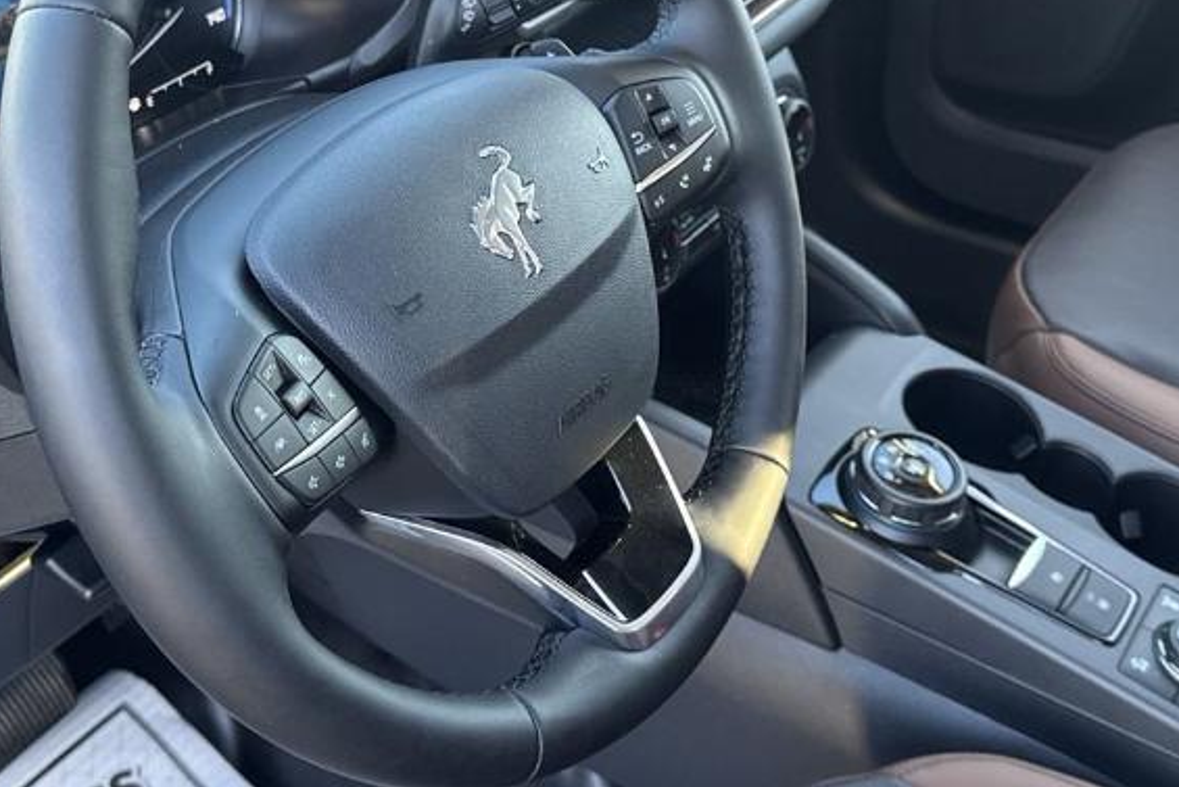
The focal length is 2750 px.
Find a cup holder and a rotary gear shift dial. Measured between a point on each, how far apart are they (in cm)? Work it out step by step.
Cup holder: pixel (1075, 474), depth ≈ 132.5 cm
Rotary gear shift dial: pixel (908, 493), depth ≈ 121.8 cm
Gap across the image ≈ 9.6 cm
Depth gap = 132.5 - 121.8 = 10.7 cm
Total distance = √(gap across the image² + depth gap²) = √(9.6² + 10.7²) = 14.4 cm
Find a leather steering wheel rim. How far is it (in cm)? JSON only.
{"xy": [145, 358], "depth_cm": 89.7}
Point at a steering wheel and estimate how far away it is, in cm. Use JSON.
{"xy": [401, 280], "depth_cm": 93.9}
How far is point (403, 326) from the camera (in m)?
0.935
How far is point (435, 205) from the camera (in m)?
0.957
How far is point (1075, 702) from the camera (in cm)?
117.9
